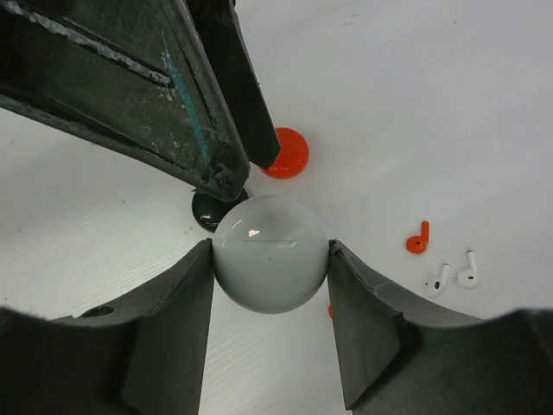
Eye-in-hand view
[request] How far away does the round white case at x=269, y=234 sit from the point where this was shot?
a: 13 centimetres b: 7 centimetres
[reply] a
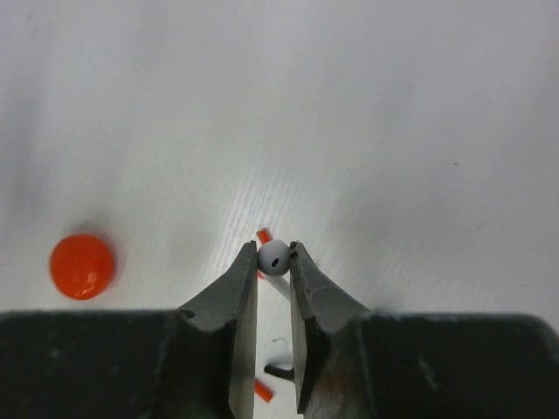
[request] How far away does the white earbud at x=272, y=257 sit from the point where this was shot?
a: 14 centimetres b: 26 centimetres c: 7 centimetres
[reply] a
